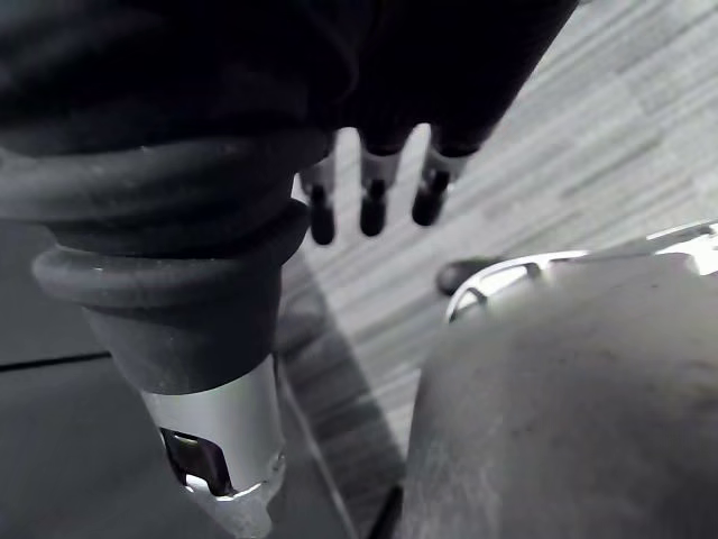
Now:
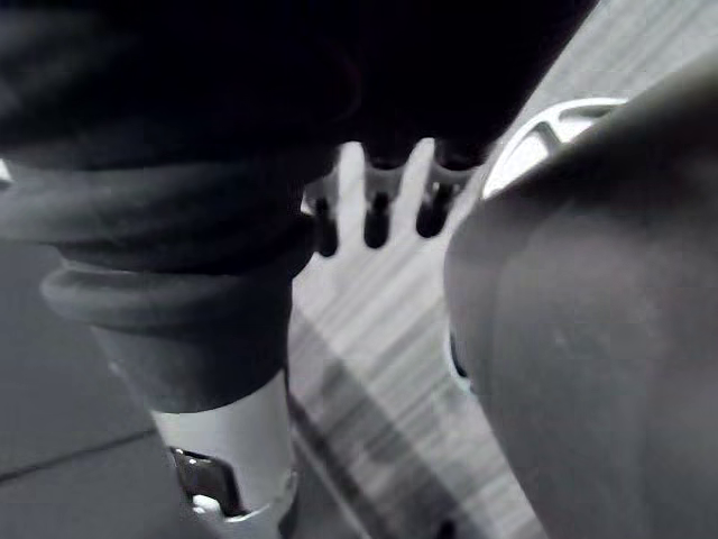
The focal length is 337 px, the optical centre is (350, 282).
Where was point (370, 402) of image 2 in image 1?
[354, 364]
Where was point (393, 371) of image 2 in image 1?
[384, 339]
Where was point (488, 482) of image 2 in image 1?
hidden
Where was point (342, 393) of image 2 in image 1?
[328, 349]
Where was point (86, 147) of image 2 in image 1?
on the gripper
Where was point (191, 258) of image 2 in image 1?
on the gripper
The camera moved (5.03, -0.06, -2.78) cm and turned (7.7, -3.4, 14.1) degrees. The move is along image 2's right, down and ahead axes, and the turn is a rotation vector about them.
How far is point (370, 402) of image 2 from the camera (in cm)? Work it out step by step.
In image 1: (354, 364)
Lens distortion: small
With the camera's turn undone = (354, 364) rotated by (-7.7, 3.4, -14.1) degrees = (401, 408)
Shift in x = 401 - 370 = 31 px
Pixels from centre = 401 - 350 = 51 px
Depth = (focal length * move right - pixels from centre * move ahead) / shift = (337 * 5.03 - 51 * (-2.78)) / 31 = (1695.11 - (-141.78)) / 31 = 1836.89 / 31 = 59.3 cm
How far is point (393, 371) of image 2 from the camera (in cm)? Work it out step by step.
In image 1: (384, 339)
Lens distortion: small
With the camera's turn undone = (384, 339) rotated by (-7.7, 3.4, -14.1) degrees = (425, 374)
Shift in x = 425 - 393 = 32 px
Pixels from centre = 425 - 350 = 75 px
Depth = (focal length * move right - pixels from centre * move ahead) / shift = (337 * 5.03 - 75 * (-2.78)) / 32 = (1695.11 - (-208.5)) / 32 = 1903.61 / 32 = 59.5 cm
